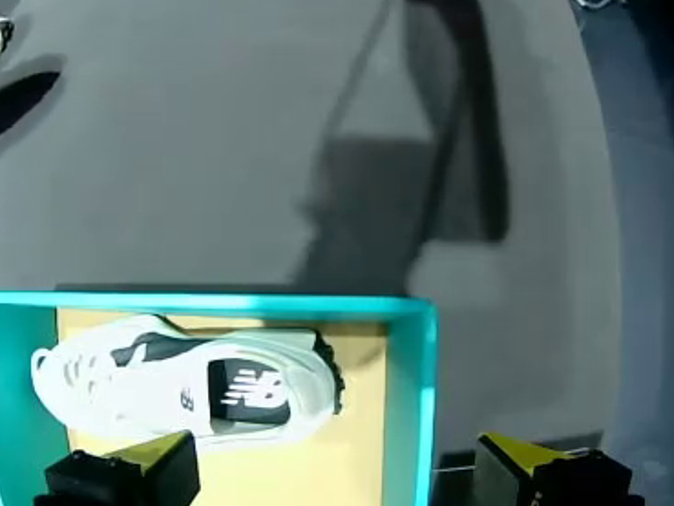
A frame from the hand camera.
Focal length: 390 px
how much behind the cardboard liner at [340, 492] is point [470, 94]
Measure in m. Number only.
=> 0.058
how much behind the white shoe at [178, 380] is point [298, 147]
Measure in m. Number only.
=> 0.126
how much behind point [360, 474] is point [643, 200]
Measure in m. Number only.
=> 0.773
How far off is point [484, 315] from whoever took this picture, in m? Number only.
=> 0.358
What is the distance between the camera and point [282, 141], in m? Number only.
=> 0.374
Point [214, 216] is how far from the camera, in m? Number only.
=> 0.363
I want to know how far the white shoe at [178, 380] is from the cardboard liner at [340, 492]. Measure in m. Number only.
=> 0.204
